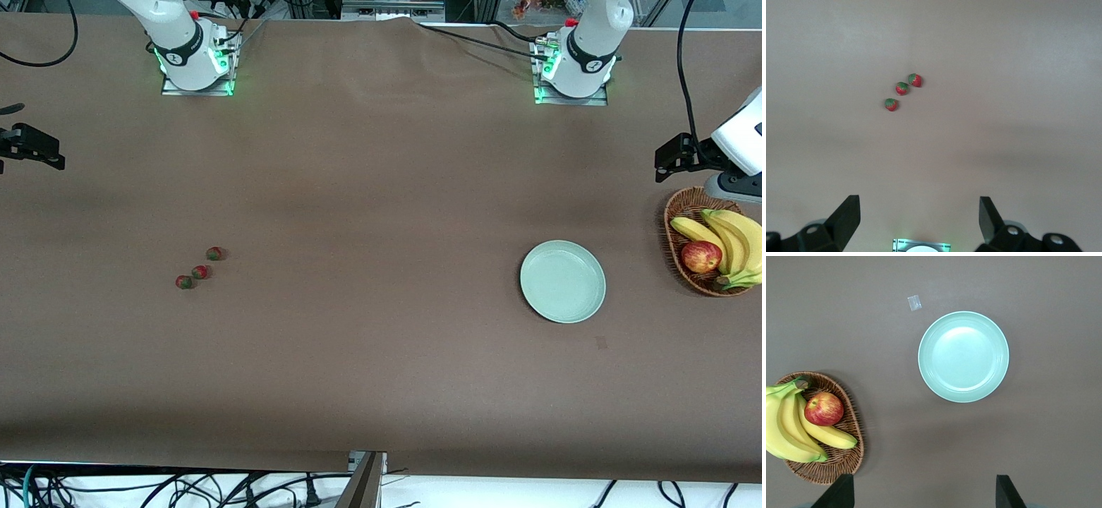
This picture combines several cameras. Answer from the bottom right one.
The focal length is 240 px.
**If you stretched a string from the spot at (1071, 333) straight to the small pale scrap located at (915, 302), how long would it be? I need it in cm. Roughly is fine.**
They're about 35 cm apart.

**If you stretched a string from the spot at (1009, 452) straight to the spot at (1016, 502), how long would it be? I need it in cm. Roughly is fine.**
They're about 49 cm apart.

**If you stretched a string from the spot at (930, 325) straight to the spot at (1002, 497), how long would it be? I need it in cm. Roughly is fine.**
They're about 43 cm apart.

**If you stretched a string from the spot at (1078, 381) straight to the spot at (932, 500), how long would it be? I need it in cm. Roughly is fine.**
They're about 45 cm apart.

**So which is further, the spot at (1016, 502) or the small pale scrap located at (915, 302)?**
The small pale scrap located at (915, 302) is the farther one.

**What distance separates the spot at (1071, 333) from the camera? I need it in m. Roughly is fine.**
Depth: 0.52 m.

